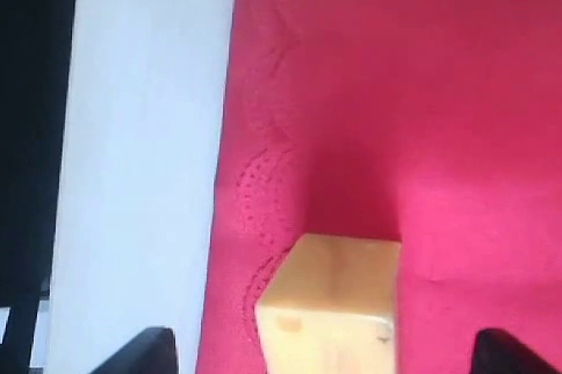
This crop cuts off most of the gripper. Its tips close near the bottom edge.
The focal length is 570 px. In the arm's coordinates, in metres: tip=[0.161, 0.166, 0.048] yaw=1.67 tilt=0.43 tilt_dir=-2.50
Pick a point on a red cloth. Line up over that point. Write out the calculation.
Red cloth: pixel (484, 109)
Going straight down, the gripper lands at: (345, 346)
Error right in the picture ≈ 0.034 m
Error up in the picture ≈ 0.067 m
Picture right, in the arm's axes = (cos(yaw), sin(yaw)) = (cos(1.67), sin(1.67)) = (-0.099, 0.995)
Picture up, in the arm's axes = (-sin(yaw), cos(yaw)) = (-0.995, -0.099)
Move = error right * picture right + error up * picture up = 0.034 * (-0.099, 0.995) + 0.067 * (-0.995, -0.099) = (-0.070, 0.027) m
Goal = tip + move = (0.161, 0.166) + (-0.070, 0.027) = (0.091, 0.193) m
Distance to move = sqrt((-0.070)^2 + 0.027^2) = 0.075 m
Lined up to begin with (within 0.02 m)? 0.075 >= 0.02, so no
